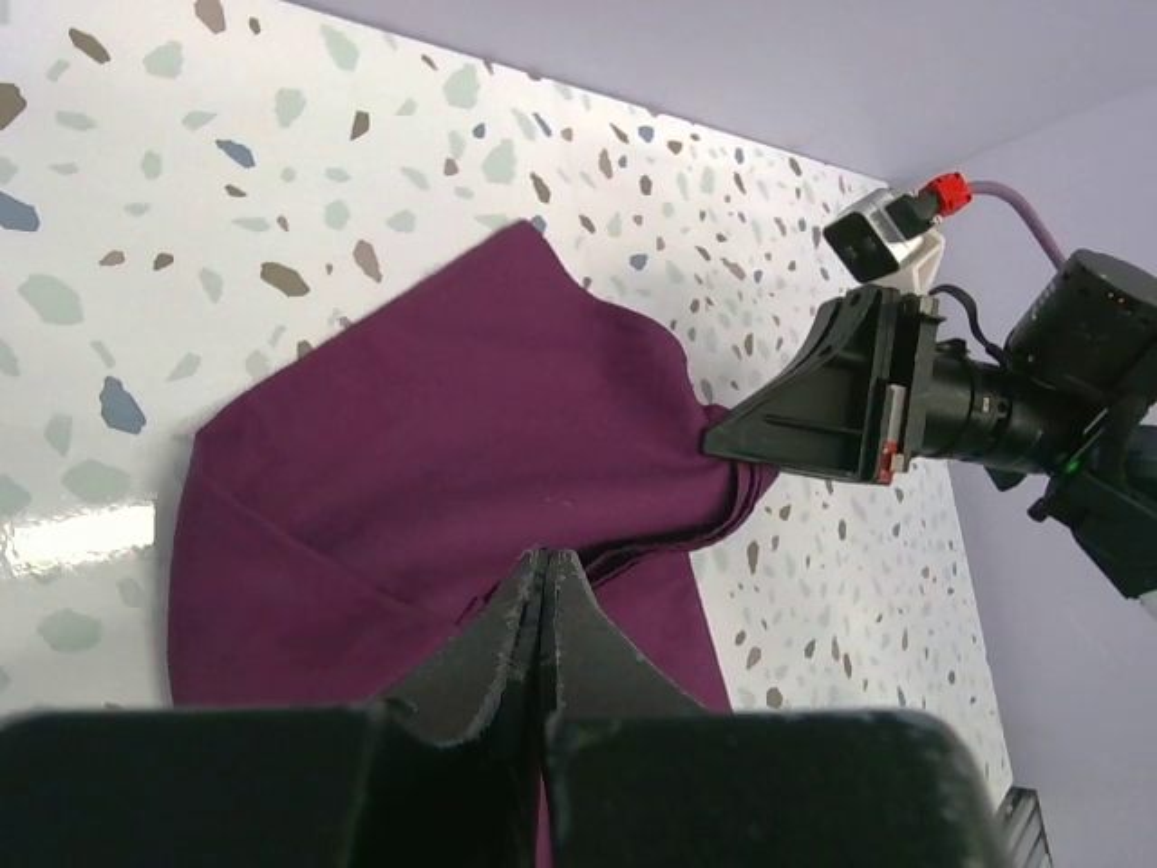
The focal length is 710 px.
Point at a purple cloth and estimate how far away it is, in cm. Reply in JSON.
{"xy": [503, 415], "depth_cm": 35.8}
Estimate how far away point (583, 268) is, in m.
0.431
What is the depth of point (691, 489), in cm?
36.0
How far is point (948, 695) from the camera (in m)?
0.713
